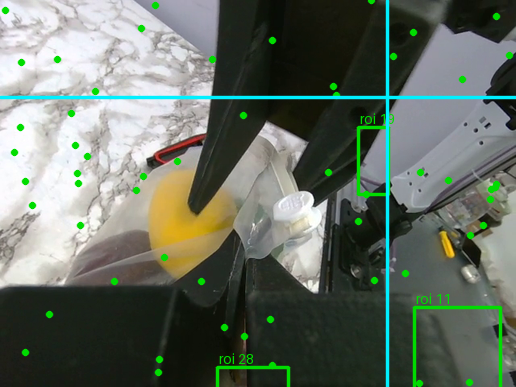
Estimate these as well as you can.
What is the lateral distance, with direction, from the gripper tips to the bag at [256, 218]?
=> It comes to 5 mm right.
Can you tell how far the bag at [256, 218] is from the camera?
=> It's 151 mm away.
